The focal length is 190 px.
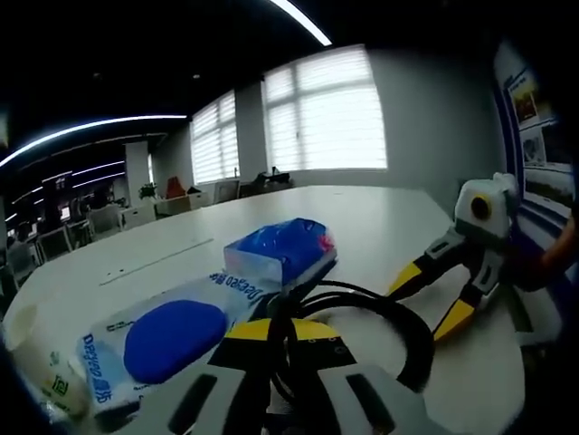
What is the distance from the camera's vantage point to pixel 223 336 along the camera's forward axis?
14.2cm

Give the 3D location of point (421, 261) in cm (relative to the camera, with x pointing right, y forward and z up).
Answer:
(15.3, 17.4, -3.5)

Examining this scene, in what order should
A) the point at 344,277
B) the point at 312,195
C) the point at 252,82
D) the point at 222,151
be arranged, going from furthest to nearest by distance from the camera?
the point at 222,151, the point at 252,82, the point at 312,195, the point at 344,277

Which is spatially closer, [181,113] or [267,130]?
[267,130]

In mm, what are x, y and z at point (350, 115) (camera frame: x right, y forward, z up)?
(774, 1884, 1359)

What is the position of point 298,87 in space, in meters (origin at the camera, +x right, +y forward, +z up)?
(0.191, 2.138, 2.000)

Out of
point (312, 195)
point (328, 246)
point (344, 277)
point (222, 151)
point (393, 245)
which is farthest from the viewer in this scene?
point (222, 151)

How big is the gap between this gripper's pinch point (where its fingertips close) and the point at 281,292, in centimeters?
6.7

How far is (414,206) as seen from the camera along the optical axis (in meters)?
0.66

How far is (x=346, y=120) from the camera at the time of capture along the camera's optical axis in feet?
6.34

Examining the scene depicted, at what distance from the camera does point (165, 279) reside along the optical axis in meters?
0.26

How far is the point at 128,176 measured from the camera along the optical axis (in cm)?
349.0

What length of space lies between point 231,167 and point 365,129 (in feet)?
7.85

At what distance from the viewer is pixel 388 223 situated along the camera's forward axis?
0.47 m

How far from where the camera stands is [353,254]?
1.024ft

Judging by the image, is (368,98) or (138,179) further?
(138,179)

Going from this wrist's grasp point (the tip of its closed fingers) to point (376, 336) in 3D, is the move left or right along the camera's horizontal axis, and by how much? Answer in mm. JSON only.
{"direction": "right", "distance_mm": 84}

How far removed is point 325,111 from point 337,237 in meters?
2.28

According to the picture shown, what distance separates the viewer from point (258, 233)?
24.6cm

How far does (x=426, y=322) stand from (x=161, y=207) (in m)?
3.27

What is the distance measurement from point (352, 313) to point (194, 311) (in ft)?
0.52

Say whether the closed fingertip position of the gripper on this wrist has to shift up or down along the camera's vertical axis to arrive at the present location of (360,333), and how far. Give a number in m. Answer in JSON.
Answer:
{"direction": "down", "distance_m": 0.043}

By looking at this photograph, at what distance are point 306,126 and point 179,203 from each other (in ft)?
7.49

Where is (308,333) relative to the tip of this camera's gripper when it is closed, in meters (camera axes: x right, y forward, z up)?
(0.015, -0.036, -0.003)

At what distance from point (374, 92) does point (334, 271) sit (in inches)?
91.22

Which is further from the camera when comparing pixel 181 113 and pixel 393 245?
pixel 181 113

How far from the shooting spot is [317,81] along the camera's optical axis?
195.9 cm
